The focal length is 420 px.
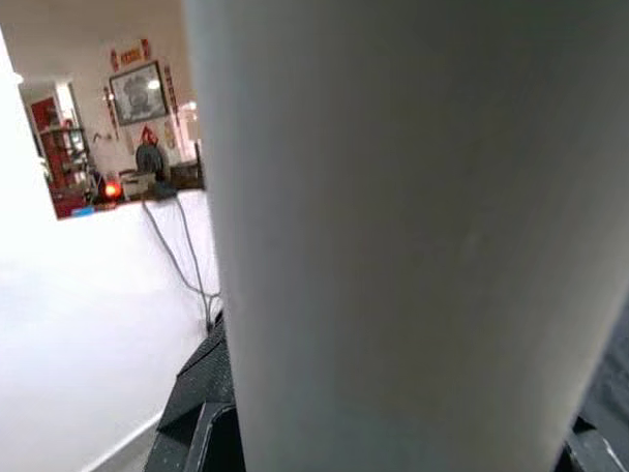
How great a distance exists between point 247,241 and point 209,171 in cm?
1.1

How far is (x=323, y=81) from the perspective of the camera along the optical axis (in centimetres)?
4.1

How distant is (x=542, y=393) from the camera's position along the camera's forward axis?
55 millimetres

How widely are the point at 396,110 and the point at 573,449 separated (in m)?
0.062

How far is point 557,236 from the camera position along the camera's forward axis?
4.4 centimetres

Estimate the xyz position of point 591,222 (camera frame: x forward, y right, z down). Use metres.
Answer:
(0.045, 0.030, -0.002)

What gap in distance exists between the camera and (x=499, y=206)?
0.043 meters

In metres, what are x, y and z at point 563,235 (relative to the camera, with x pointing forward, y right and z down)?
(0.044, 0.027, 0.000)

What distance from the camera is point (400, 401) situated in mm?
53

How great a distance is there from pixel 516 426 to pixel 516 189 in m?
0.035

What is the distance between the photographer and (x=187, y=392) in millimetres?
70

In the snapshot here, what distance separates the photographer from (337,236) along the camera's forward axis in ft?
0.147

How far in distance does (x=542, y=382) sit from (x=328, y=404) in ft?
0.092

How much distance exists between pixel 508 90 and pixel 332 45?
18 mm

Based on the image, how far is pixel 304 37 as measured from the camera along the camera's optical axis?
0.132 ft

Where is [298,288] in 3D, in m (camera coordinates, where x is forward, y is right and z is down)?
(0.049, -0.002, 0.006)

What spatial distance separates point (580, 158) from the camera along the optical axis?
0.043m
